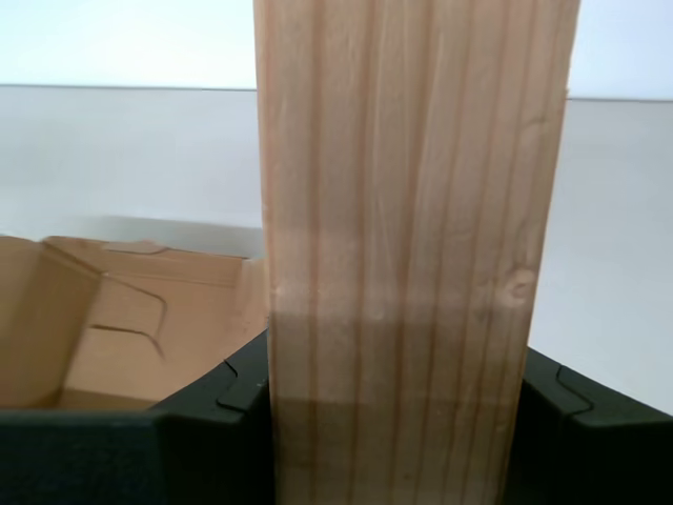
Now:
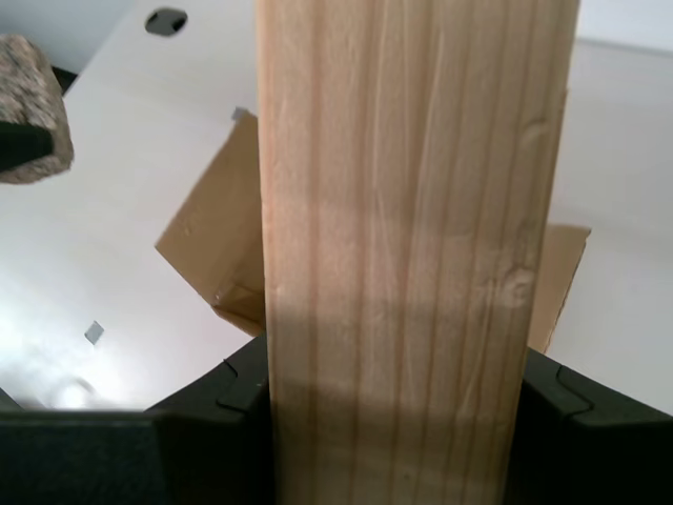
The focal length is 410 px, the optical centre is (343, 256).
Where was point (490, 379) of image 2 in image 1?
moved
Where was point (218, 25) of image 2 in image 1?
out of view
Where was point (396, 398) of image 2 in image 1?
moved
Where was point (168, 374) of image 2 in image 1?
out of view
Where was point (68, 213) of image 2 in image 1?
out of view
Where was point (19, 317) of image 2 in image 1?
out of view
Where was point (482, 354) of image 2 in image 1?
moved
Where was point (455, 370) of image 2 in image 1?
moved
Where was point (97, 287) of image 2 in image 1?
out of view
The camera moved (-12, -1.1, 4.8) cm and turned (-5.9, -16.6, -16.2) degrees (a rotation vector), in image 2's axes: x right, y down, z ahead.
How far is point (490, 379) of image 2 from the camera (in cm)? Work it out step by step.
In image 1: it moved, so can't triangulate
Depth ≈ 6.6 cm
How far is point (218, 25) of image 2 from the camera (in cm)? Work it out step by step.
In image 1: out of view, so can't triangulate
Depth ≈ 70.7 cm
